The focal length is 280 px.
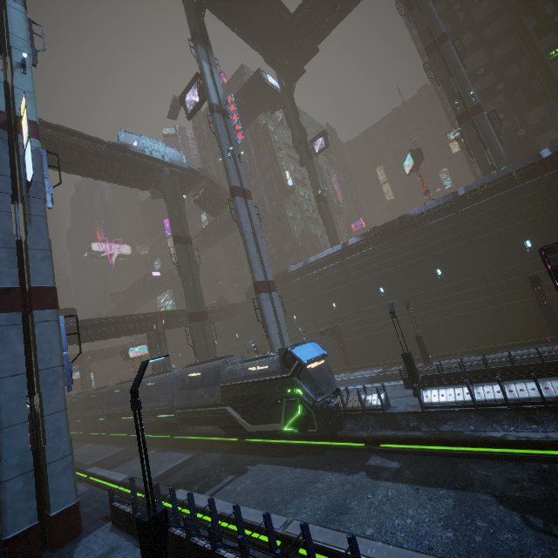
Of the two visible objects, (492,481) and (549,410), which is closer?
(492,481)

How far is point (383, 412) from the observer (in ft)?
49.8

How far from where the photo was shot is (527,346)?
20422 millimetres

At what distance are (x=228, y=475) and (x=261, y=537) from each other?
6.58 metres

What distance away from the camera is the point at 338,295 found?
33.1 m

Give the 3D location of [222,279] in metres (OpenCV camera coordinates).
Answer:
(-13.77, 0.11, 68.31)

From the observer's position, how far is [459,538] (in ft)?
24.9

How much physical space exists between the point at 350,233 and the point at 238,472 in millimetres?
64714

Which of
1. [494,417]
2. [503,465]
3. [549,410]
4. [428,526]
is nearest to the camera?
[428,526]

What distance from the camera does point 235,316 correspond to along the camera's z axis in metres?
44.6

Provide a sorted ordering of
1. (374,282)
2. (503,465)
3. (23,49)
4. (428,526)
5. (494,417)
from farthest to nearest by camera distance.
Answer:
(374,282), (23,49), (494,417), (503,465), (428,526)

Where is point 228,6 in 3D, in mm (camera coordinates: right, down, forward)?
(-5523, -30014, 30734)

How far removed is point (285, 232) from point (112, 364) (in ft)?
206

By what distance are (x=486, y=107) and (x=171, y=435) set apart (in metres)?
48.2

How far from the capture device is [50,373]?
1173 centimetres

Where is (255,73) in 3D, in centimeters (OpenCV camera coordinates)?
(-343, -2939, 3994)

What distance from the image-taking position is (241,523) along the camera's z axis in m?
7.62

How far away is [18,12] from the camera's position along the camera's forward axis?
51.8 ft

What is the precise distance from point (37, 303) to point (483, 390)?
66.8ft

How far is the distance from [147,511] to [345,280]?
2867 centimetres

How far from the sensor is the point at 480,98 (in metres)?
32.0

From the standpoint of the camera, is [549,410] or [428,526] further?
[549,410]

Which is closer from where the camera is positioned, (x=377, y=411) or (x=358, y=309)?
(x=377, y=411)
